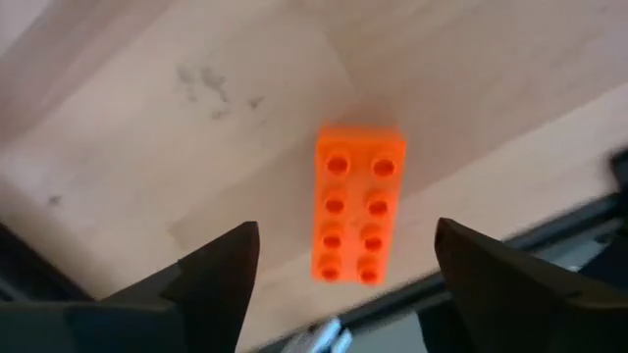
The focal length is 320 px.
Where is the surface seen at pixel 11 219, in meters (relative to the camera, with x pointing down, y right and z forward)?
(0.022, -0.171, 0.176)

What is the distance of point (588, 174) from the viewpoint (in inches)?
5.88

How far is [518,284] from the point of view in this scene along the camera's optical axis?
0.07m

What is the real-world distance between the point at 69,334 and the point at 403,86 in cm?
13.2

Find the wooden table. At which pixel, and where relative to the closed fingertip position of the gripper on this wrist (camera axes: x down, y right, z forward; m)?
[168, 127], offset (-0.043, -0.079, 0.038)

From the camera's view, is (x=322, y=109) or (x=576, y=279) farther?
(x=322, y=109)

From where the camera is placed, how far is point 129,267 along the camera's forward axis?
0.19 meters

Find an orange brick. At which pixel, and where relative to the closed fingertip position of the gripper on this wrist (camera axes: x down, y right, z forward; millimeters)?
(360, 216), offset (-3, 9, 31)

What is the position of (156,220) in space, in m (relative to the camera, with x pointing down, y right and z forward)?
(0.022, -0.087, 0.172)

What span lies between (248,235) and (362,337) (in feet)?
0.50

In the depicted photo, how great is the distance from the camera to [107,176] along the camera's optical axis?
16.1 centimetres

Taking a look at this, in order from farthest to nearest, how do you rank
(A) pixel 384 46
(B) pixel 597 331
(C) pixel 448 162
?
(C) pixel 448 162
(A) pixel 384 46
(B) pixel 597 331

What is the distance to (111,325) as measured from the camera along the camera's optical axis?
42mm

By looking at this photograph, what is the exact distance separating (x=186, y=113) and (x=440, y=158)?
119 mm

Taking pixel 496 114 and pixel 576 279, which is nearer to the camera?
pixel 576 279

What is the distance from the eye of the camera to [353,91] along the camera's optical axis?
0.449ft

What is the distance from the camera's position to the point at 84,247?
0.601 ft

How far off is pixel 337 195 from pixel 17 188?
17.0 cm

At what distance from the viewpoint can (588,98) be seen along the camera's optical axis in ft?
0.44
